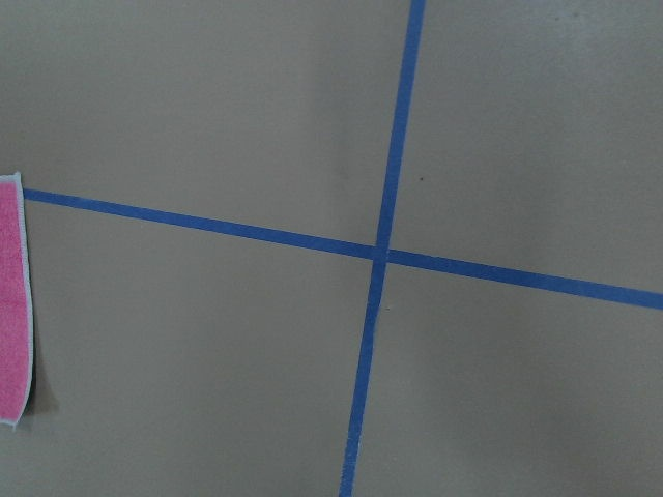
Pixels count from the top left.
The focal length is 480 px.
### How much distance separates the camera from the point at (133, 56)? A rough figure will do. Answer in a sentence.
The estimated depth of the point at (133, 56) from the camera is 40 cm.

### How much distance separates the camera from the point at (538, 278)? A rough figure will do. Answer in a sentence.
The estimated depth of the point at (538, 278) from the camera is 31 cm.

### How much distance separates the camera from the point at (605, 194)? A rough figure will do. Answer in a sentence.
The estimated depth of the point at (605, 194) from the camera is 29 cm.

